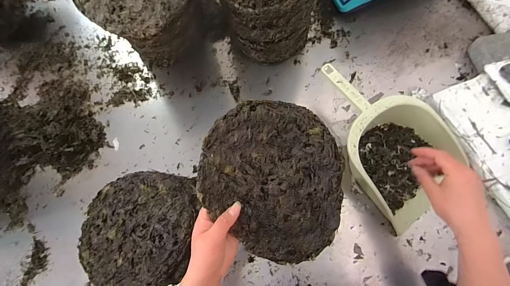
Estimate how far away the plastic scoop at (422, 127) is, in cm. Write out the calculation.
Opposite edges: (321, 68), (429, 205)
Actual span ≈ 36.7 cm
Apparent span = √((429 − 321)² + (205 − 68)²) = 174 px
Focal length ≈ 260 px
Depth = focal length × actual span / apparent span = 260 × 36.7 / 174 = 54.8 cm
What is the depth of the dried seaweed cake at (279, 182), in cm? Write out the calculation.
Opposite edges: (271, 100), (271, 261)
Actual span ≈ 22.0 cm
Apparent span = 261 − 100 = 161 px
Depth = focal length × actual span / apparent span = 260 × 22.0 / 161 = 35.5 cm
